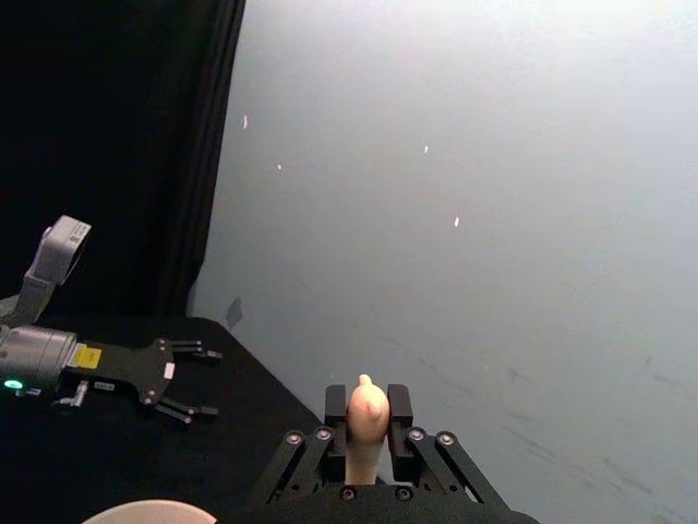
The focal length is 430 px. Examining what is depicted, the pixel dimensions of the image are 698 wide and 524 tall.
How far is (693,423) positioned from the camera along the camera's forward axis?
348mm

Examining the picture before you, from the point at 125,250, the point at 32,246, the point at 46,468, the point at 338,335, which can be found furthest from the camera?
the point at 125,250

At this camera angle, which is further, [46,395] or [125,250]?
[125,250]

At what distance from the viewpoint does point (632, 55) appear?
0.40 m

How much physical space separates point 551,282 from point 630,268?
7.3 centimetres

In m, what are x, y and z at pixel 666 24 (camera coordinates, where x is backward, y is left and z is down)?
(-0.384, -0.288, -0.214)

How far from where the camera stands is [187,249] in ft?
3.42

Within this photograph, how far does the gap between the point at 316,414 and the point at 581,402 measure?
413mm

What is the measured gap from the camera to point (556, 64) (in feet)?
1.49

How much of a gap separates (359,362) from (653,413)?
36.7 centimetres

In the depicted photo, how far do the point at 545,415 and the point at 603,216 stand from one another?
20.6cm

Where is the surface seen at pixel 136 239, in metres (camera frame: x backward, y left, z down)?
(-1.013, 0.497, -0.054)

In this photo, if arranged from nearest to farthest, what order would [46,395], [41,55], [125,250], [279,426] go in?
[46,395] < [279,426] < [41,55] < [125,250]

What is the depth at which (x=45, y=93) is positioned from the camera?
82.8cm

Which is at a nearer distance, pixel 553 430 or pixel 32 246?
pixel 553 430

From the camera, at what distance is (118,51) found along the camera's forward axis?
2.916 ft

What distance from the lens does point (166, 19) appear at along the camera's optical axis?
933 millimetres

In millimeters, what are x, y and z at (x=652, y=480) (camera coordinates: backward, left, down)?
(-365, -262, 187)

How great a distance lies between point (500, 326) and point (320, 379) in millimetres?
330

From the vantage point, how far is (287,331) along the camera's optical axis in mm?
780

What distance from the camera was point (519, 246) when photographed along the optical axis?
0.47 metres

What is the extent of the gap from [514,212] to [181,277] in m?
0.83
